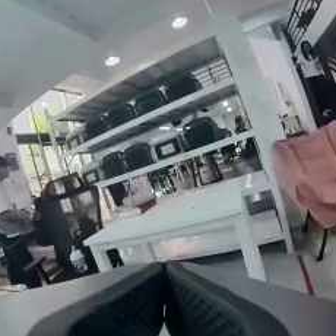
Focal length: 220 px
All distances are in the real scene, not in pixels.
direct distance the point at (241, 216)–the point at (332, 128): 1.69 meters
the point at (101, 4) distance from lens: 2.23 meters
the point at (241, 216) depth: 0.90 meters
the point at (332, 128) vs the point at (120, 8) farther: the point at (120, 8)
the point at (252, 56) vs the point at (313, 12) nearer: the point at (252, 56)
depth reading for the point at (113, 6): 2.33 meters
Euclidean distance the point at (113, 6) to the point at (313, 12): 5.71 meters
